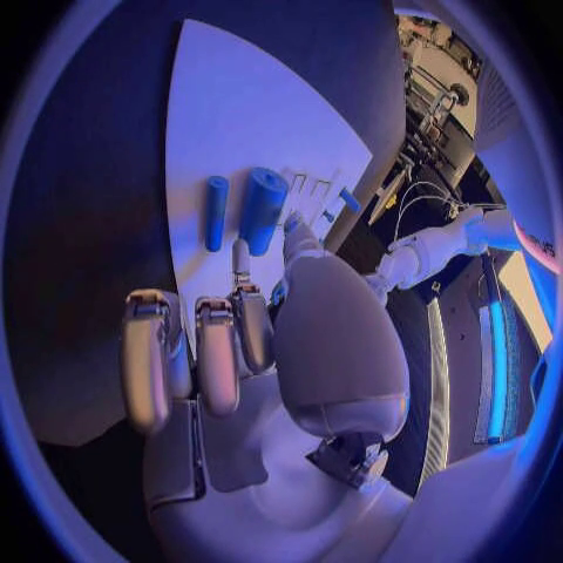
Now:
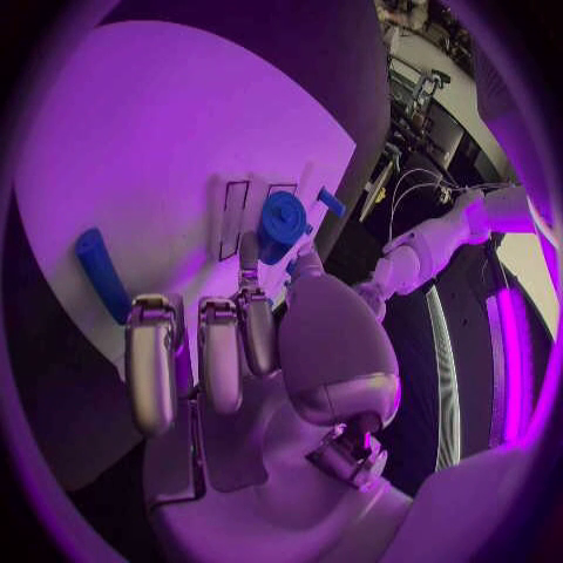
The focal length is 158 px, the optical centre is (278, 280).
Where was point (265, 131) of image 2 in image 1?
[317, 143]
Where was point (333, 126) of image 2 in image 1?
[358, 141]
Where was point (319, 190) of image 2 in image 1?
[342, 189]
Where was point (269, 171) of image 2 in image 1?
[314, 170]
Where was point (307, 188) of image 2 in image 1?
[334, 186]
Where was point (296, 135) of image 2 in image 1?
[333, 147]
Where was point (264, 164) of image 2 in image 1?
[312, 165]
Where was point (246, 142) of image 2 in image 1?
[307, 149]
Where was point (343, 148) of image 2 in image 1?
[362, 157]
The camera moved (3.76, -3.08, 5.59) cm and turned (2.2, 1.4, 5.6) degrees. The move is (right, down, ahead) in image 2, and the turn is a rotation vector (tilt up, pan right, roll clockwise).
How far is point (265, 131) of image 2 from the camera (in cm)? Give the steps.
Same point in image 1: (317, 143)
Lens distortion: too large to triangulate
Depth by eye ≈ 9.8 cm
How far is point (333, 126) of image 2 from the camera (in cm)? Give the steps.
Same point in image 1: (358, 141)
Lens distortion: too large to triangulate
Depth by eye ≈ 15.4 cm
